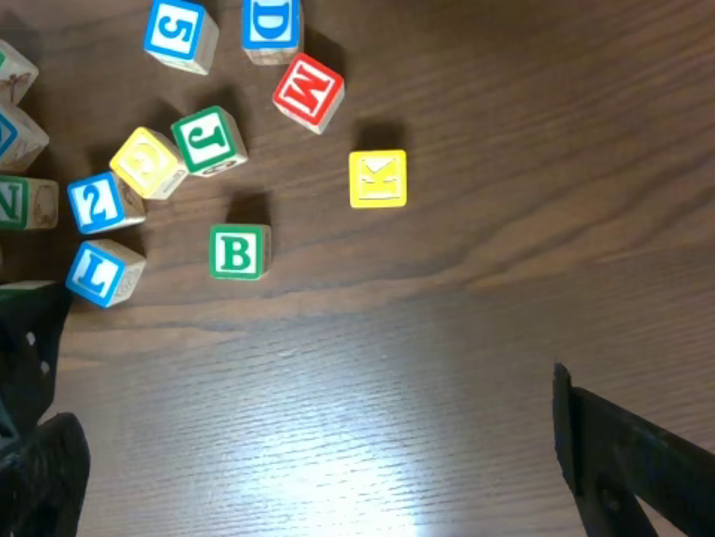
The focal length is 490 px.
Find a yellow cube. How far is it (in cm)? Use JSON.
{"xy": [148, 164], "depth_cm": 27.4}
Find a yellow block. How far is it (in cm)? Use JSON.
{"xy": [379, 166], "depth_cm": 26.2}
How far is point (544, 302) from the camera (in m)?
0.29
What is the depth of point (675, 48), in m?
0.27
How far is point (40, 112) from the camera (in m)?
0.31
